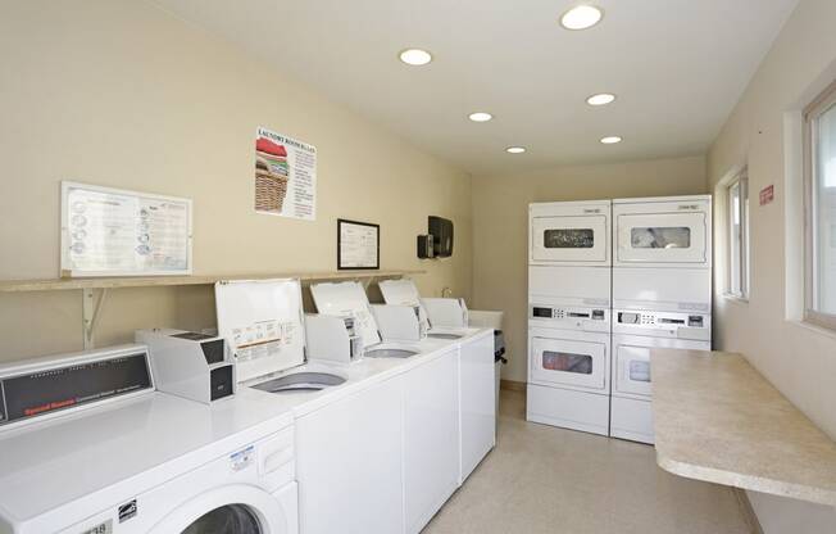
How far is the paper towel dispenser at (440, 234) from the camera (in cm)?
392.8
